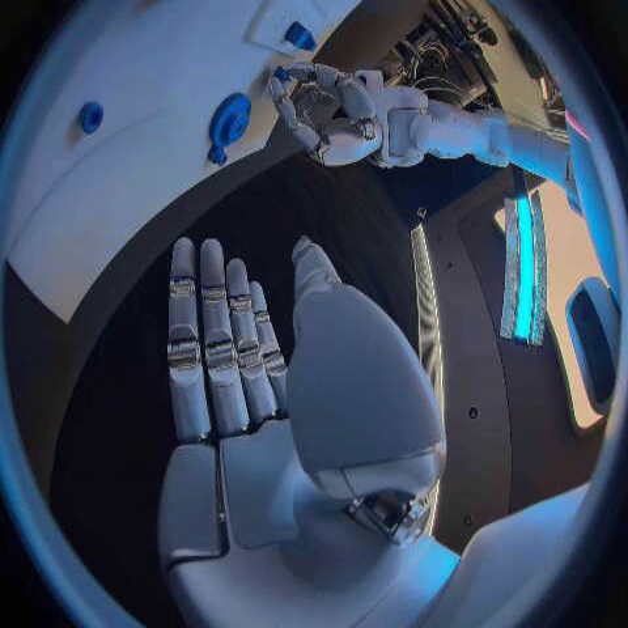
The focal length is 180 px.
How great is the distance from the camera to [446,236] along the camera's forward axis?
201.9 centimetres

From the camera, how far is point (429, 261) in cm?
210.9

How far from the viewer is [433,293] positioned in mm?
1878

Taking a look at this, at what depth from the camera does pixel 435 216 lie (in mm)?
2333

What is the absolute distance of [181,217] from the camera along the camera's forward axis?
0.708ft

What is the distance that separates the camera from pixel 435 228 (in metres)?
2.253

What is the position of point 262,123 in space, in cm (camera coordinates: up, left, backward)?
(25.6, 8.0, -22.6)

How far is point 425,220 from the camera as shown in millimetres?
2486

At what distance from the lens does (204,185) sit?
223 millimetres

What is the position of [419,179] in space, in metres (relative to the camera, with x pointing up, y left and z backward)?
(1.659, -1.701, -2.135)

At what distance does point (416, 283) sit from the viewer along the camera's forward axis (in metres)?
2.150

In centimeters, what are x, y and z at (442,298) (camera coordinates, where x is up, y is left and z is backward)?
(13.4, -157.8, -174.5)
